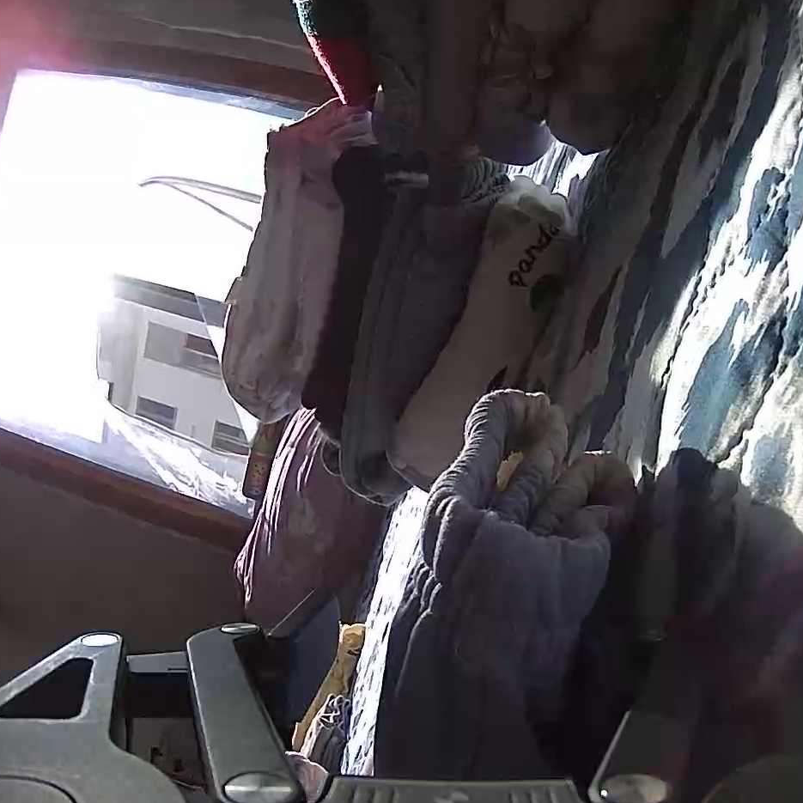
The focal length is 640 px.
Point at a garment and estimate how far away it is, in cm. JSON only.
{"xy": [528, 251], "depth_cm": 34.5}
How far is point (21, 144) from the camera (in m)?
1.631
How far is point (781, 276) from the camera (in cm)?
12.1
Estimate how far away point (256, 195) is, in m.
1.658
